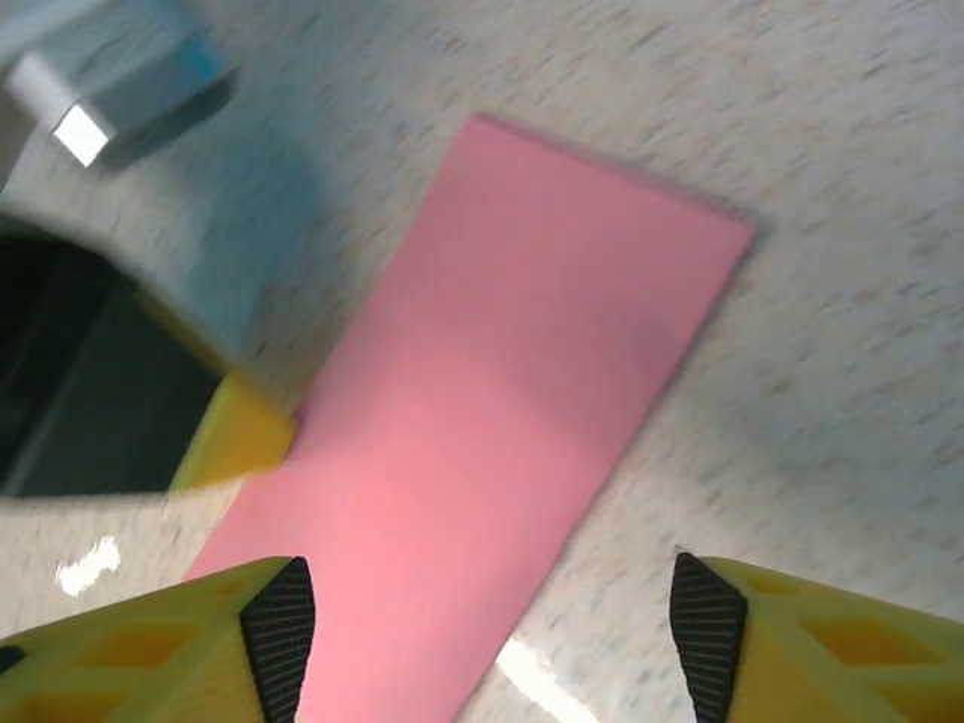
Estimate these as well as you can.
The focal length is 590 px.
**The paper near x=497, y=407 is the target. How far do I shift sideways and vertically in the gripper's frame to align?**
right: 0.002 meters, down: 0.020 meters

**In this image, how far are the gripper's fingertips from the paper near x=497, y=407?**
0.094 meters

